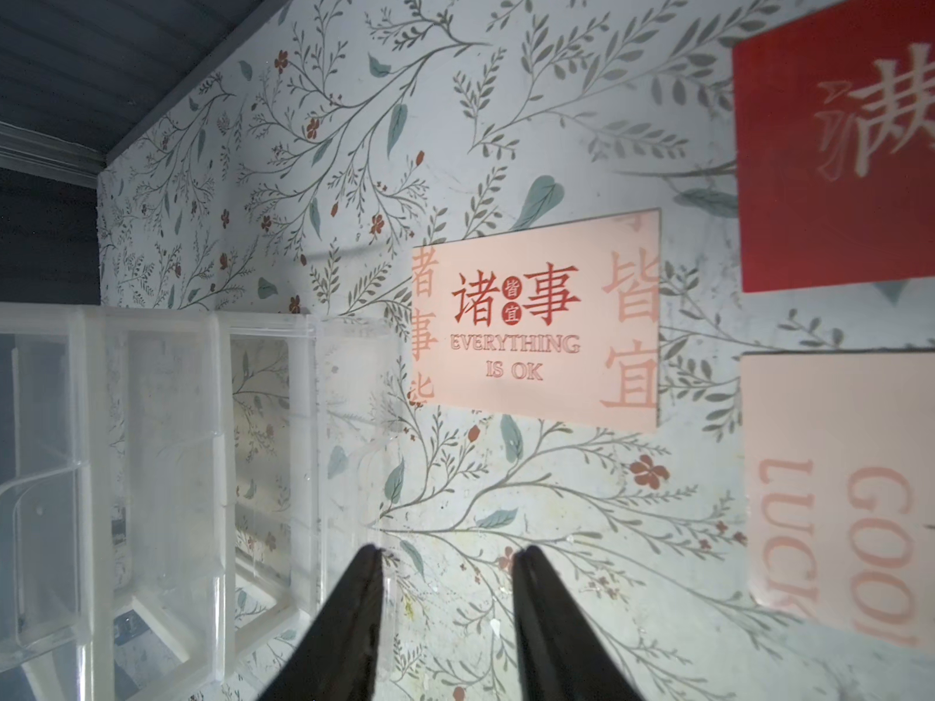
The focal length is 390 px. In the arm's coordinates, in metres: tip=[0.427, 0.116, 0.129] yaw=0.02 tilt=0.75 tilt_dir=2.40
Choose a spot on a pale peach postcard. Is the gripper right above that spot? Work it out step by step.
Pale peach postcard: at (534, 308)
Spot straight below the gripper: (590, 461)
Offset right in the picture: about -0.028 m
Offset up in the picture: about 0.072 m
Picture right, in the arm's axes = (cos(yaw), sin(yaw)) = (cos(0.02), sin(0.02)) = (1.000, 0.020)
Picture up, in the arm's axes = (-sin(yaw), cos(yaw)) = (-0.020, 1.000)
Move = offset right * picture right + offset up * picture up = -0.028 * (1.000, 0.020) + 0.072 * (-0.020, 1.000) = (-0.029, 0.071) m
Goal = tip + move = (0.427, 0.116) + (-0.029, 0.071) = (0.398, 0.187) m
Distance to move = sqrt((-0.029)^2 + 0.071^2) = 0.077 m
Lined up (within 0.02 m)? 0.077 >= 0.02, so no
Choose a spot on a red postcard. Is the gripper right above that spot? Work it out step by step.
Red postcard: at (885, 91)
Spot straight below the gripper: (590, 461)
Offset right in the picture: about 0.101 m
Offset up in the picture: about 0.131 m
Picture right, in the arm's axes = (cos(yaw), sin(yaw)) = (cos(0.02), sin(0.02)) = (1.000, 0.020)
Picture up, in the arm's axes = (-sin(yaw), cos(yaw)) = (-0.020, 1.000)
Move = offset right * picture right + offset up * picture up = 0.101 * (1.000, 0.020) + 0.131 * (-0.020, 1.000) = (0.098, 0.133) m
Goal = tip + move = (0.427, 0.116) + (0.098, 0.133) = (0.525, 0.249) m
Distance to move = sqrt(0.098^2 + 0.133^2) = 0.165 m
Lined up (within 0.02 m)? 0.165 >= 0.02, so no
